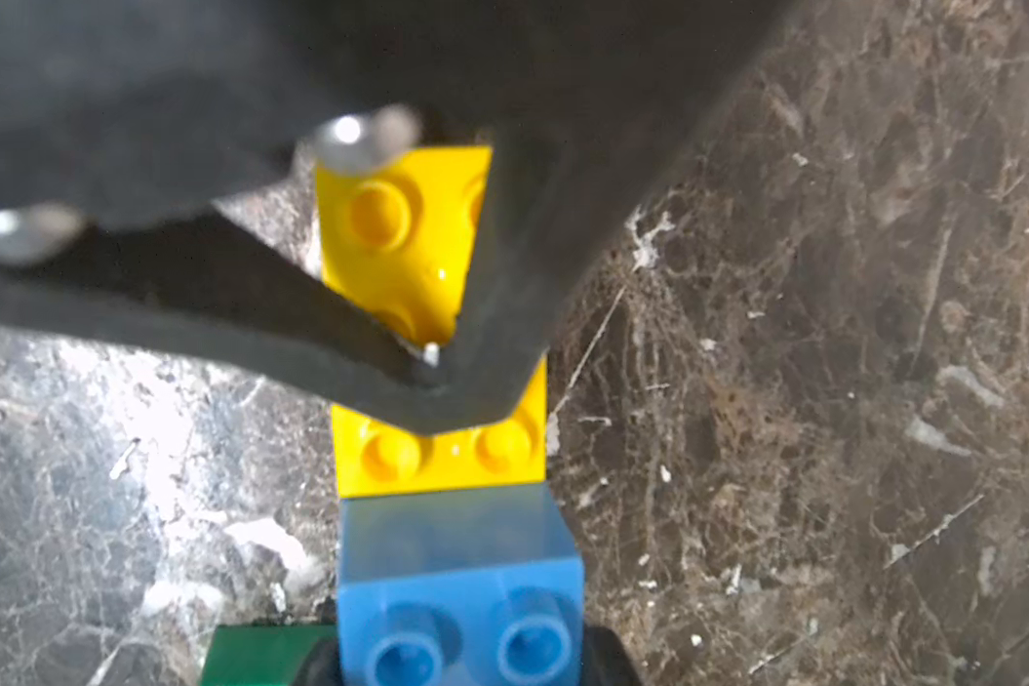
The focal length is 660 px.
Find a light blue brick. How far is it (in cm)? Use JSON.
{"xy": [461, 569], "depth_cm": 8.4}
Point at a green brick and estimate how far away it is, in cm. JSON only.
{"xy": [254, 654], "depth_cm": 15.8}
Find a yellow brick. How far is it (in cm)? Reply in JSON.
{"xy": [397, 219], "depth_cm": 8.9}
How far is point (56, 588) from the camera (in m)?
0.16
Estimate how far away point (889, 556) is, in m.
0.19
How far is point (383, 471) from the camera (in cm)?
9.7
